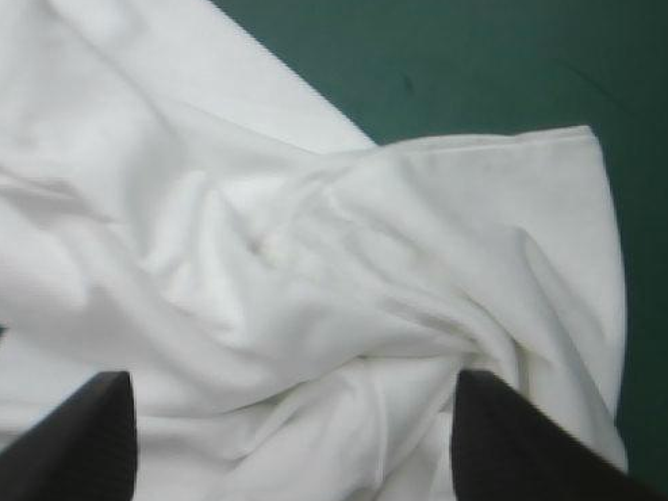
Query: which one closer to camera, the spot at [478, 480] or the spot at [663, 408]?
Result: spot at [478, 480]
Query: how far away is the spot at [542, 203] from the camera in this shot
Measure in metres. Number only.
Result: 0.283
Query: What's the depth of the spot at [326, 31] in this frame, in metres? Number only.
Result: 0.286
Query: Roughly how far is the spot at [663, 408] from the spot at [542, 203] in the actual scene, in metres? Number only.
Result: 0.094
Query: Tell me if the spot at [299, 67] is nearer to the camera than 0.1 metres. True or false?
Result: false
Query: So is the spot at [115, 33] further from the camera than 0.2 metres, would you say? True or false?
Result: true
